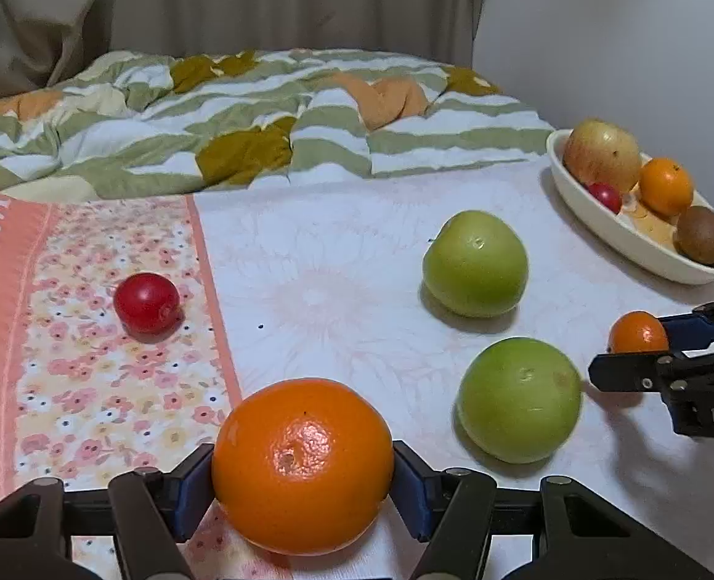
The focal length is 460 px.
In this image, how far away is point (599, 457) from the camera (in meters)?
0.188

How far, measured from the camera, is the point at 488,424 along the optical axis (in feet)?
0.543

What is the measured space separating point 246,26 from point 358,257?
1.230 meters

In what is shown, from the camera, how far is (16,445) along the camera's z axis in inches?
6.05

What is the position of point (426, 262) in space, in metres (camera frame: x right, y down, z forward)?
(0.035, -0.014, 0.229)

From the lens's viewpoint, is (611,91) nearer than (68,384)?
No

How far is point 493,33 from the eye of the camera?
1.206m

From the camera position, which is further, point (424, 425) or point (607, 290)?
point (607, 290)

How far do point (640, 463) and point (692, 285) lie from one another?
19.9cm

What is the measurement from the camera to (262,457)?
0.116 metres

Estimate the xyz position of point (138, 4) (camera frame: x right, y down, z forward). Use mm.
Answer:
(-553, -806, 977)

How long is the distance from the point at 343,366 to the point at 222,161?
1.752ft

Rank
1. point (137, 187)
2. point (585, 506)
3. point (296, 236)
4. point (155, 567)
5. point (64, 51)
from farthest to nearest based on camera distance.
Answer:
point (64, 51) → point (137, 187) → point (296, 236) → point (585, 506) → point (155, 567)

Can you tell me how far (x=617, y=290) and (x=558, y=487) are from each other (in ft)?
0.767

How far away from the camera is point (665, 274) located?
284 mm

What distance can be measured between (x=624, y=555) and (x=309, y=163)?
1.961 feet

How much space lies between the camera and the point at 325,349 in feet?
0.704

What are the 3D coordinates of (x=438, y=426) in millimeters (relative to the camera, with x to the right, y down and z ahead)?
(36, 58, 192)

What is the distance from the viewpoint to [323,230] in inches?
11.00

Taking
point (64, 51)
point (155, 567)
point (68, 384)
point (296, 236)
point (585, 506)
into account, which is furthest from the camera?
point (64, 51)

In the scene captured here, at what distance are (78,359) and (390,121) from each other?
2.557 ft

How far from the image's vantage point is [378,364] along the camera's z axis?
0.698ft

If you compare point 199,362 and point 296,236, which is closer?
point 199,362
